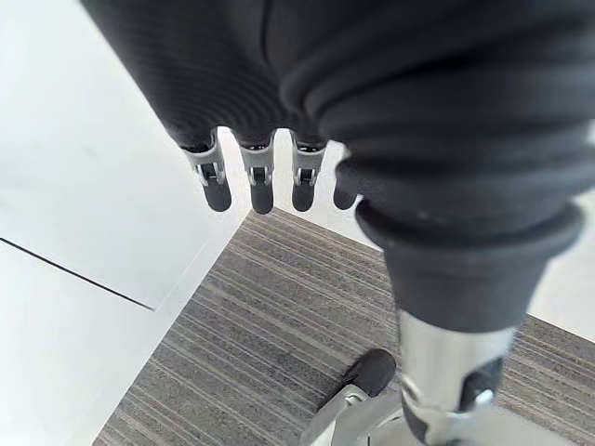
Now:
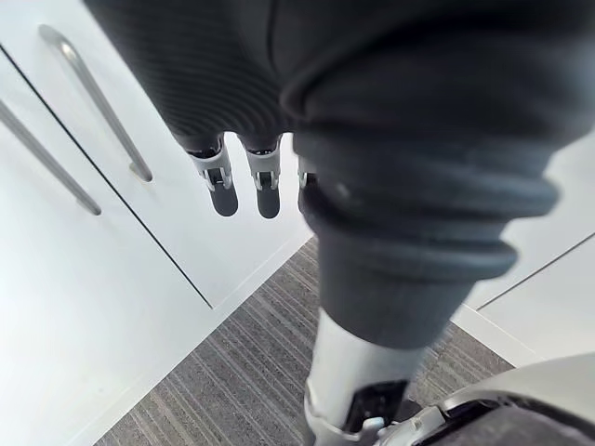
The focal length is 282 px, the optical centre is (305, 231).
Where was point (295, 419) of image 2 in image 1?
[269, 394]
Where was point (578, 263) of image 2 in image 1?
hidden
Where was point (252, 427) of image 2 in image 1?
[228, 415]
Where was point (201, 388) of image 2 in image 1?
[167, 392]
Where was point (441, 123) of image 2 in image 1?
on the gripper
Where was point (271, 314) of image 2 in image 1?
[224, 299]
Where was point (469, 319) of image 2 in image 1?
hidden
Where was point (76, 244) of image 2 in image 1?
out of view
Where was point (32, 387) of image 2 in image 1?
out of view
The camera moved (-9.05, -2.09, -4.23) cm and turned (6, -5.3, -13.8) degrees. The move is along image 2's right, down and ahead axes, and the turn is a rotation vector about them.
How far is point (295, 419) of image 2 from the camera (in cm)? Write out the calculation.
In image 1: (269, 394)
Lens distortion: small
Corrected for the turn = (269, 394) rotated by (-6, 5.3, 13.8) degrees = (250, 422)
Shift in x = 250 − 295 = -45 px
Pixels from centre = 250 − 305 = -55 px
Depth = (focal length × move right − pixels from centre × move ahead) / shift = (282 × (-9.05) − (-55) × (-4.23)) / (-45) = (-2552.1 − 232.65) / (-45) = -2784.75 / (-45) = 61.9 cm
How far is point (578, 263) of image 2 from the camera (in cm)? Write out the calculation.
In image 1: hidden, so can't triangulate
Depth ≈ 38.6 cm
